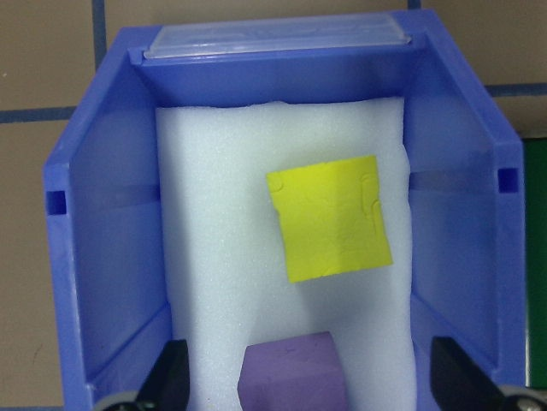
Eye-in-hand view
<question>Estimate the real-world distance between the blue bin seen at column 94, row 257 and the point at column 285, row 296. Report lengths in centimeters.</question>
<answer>About 13.5 centimeters apart.</answer>
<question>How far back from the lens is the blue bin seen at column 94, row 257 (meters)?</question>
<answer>Maybe 0.189 meters.</answer>
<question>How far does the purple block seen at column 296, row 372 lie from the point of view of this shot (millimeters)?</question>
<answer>Depth: 227 millimeters.</answer>
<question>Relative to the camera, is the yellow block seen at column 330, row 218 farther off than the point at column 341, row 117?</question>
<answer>no</answer>
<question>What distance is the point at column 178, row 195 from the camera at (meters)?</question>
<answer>The camera is 0.277 meters from the point at column 178, row 195.</answer>
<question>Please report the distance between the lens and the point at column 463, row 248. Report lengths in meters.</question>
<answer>0.197 meters, roughly.</answer>
